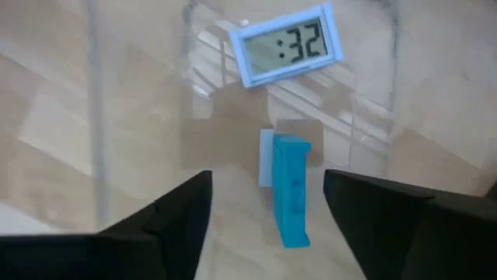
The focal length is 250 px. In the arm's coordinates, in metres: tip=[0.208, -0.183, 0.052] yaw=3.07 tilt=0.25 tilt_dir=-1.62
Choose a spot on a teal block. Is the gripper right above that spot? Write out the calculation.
Teal block: at (290, 189)
Where the gripper would land: (263, 154)
Offset right in the image ≈ 0.014 m
Offset up in the image ≈ -0.014 m
Image right, in the arm's axes = (cos(yaw), sin(yaw)) = (cos(3.07), sin(3.07)) = (-0.997, 0.072)
Image up, in the arm's axes = (-sin(yaw), cos(yaw)) = (-0.072, -0.997)
Move = offset right × image right + offset up × image up = 0.014 × (-0.997, 0.072) + (-0.014) × (-0.072, -0.997) = (-0.013, 0.015) m
Goal = tip + move = (0.208, -0.183) + (-0.013, 0.015) = (0.195, -0.168) m
Length of the move = √((-0.013)² + 0.015²) = 0.01985 m
Lined up (within 0.02 m)? 0.01985 < 0.02, so yes
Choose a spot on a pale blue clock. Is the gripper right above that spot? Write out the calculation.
Pale blue clock: at (289, 44)
Where the gripper would land: (263, 154)
Offset right in the image ≈ 0.014 m
Offset up in the image ≈ 0.070 m
Image right, in the arm's axes = (cos(yaw), sin(yaw)) = (cos(3.07), sin(3.07)) = (-0.997, 0.072)
Image up, in the arm's axes = (-sin(yaw), cos(yaw)) = (-0.072, -0.997)
Move = offset right × image right + offset up × image up = 0.014 × (-0.997, 0.072) + 0.070 × (-0.072, -0.997) = (-0.019, -0.069) m
Goal = tip + move = (0.208, -0.183) + (-0.019, -0.069) = (0.189, -0.252) m
Length of the move = √((-0.019)² + (-0.069)²) = 0.072 m
Lined up (within 0.02 m)? 0.072 ≥ 0.02, so no
